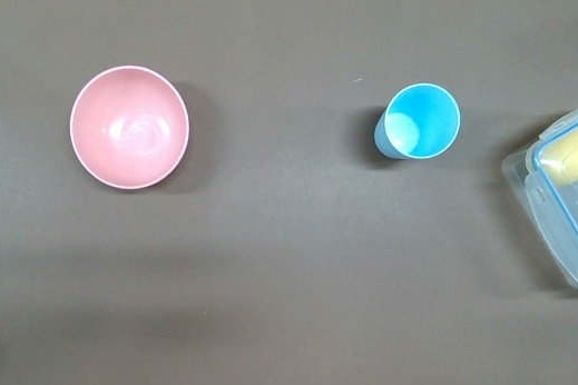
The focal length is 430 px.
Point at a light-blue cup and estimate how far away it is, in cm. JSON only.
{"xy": [418, 126], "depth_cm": 50.6}
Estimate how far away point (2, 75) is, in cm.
52.8
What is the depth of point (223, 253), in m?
0.537
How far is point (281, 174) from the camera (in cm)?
52.7
